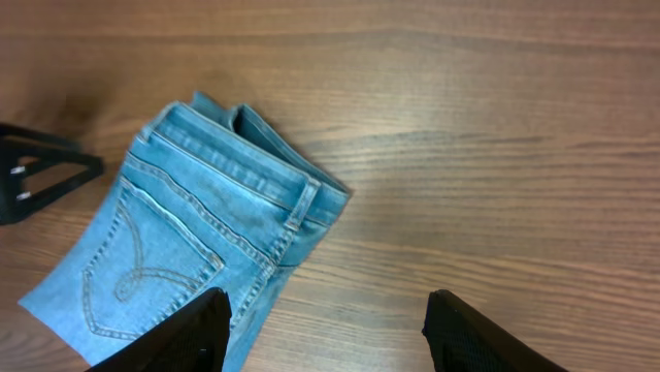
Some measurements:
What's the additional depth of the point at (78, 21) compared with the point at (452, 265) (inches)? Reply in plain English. 2.2 in more distance.
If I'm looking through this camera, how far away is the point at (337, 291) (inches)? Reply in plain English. Somewhere near 14.2 in.
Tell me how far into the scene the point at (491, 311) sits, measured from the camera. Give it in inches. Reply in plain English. Its depth is about 13.2 in.
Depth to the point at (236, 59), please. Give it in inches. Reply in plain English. Approximately 14.5 in.
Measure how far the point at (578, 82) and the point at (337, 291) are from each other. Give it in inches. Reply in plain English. About 12.4 in apart.
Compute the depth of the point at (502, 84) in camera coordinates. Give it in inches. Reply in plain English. Depth: 12.8 in.
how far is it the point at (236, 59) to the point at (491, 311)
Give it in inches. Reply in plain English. They're about 14.8 in apart.
